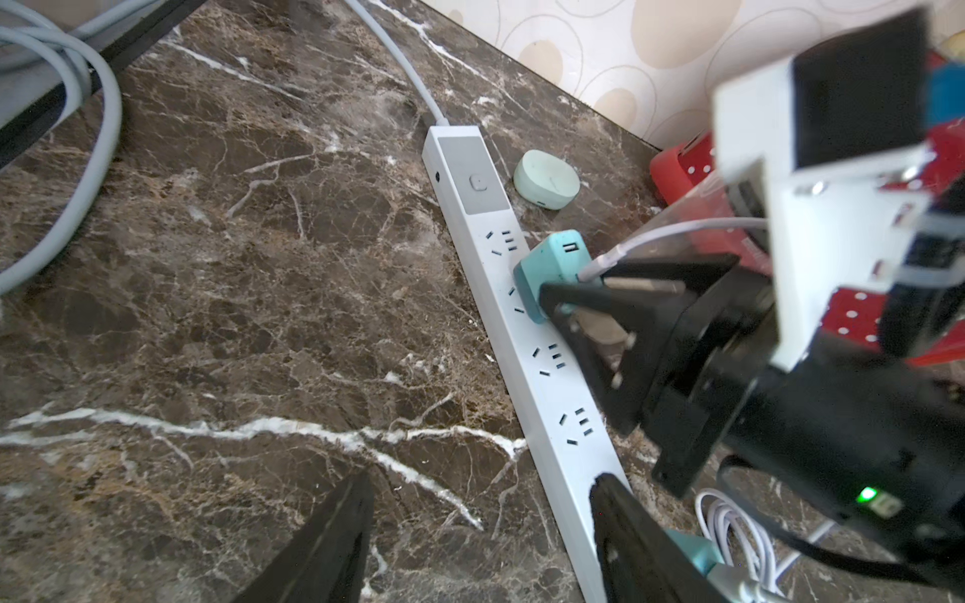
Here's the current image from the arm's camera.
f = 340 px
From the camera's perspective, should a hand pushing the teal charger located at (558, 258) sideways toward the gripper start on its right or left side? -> right
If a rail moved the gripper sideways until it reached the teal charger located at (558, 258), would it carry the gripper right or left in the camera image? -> right
